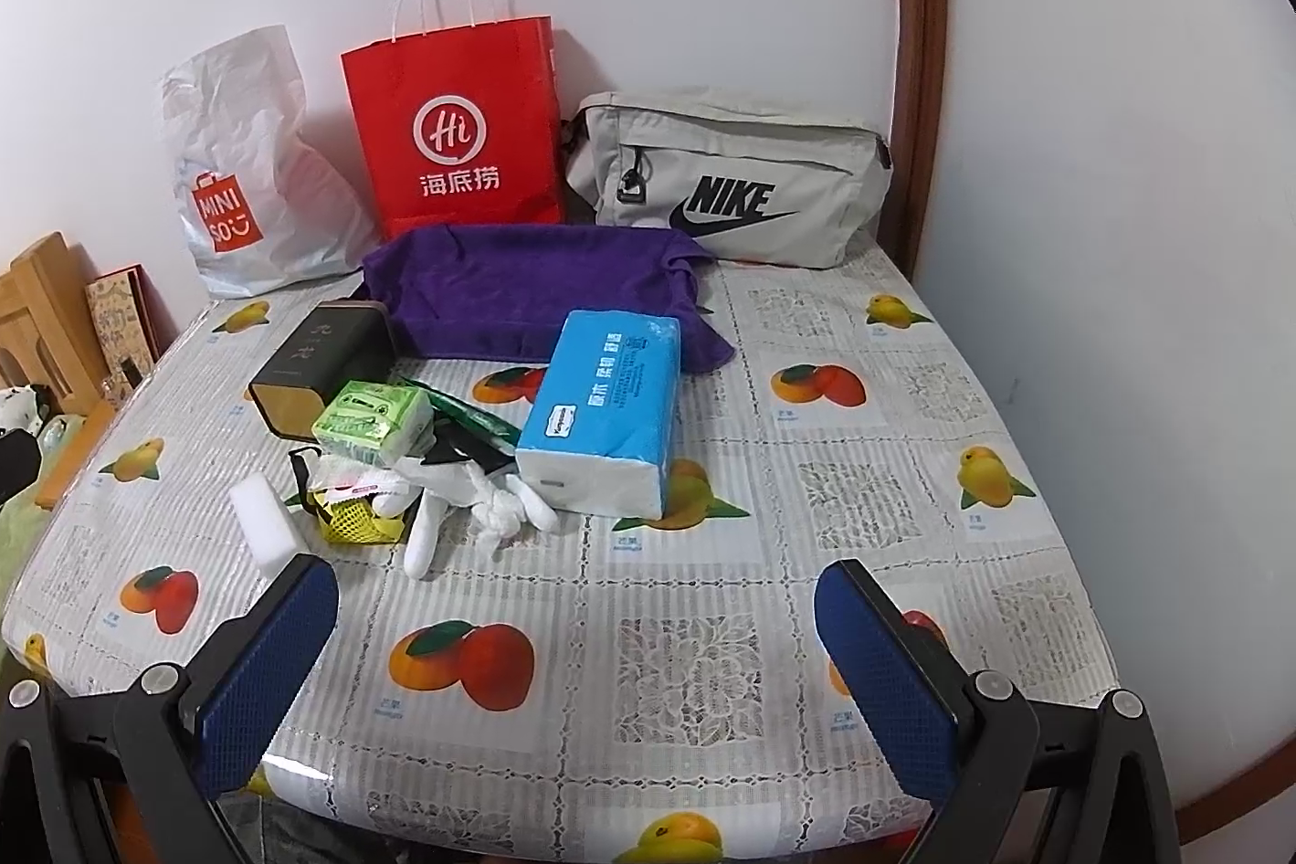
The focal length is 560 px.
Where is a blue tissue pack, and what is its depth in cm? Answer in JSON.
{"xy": [593, 447], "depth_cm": 33.0}
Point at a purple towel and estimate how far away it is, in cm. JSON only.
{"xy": [466, 290], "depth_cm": 58.8}
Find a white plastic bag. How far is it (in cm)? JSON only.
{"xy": [268, 213], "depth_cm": 54.6}
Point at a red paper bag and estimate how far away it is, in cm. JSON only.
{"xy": [456, 113], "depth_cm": 56.3}
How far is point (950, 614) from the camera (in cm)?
27.1
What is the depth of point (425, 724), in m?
0.256
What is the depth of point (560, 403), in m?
0.360
